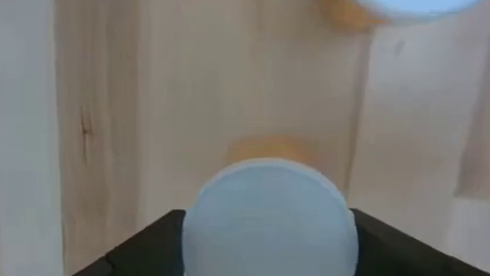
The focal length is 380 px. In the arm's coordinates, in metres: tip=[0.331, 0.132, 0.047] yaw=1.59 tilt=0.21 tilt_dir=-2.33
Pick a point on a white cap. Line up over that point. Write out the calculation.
White cap: pixel (269, 222)
Going straight down, the gripper lands at: (264, 222)
Gap right in the picture ≈ 0.002 m
Gap up in the picture ≈ 0.006 m
Picture right, in the arm's axes = (cos(yaw), sin(yaw)) = (cos(1.59), sin(1.59)) = (-0.019, 1.000)
Picture up, in the arm's axes = (-sin(yaw), cos(yaw)) = (-1.000, -0.019)
Move = gap right × picture right + gap up × picture up = 0.002 × (-0.019, 1.000) + 0.006 × (-1.000, -0.019) = (-0.006, 0.002) m
Target = tip + move = (0.331, 0.132) + (-0.006, 0.002) = (0.325, 0.134) m
Length of the move = √((-0.006)² + 0.002²) = 0.006 m
Already lined up (within 0.02 m)? 0.006 < 0.02, so yes
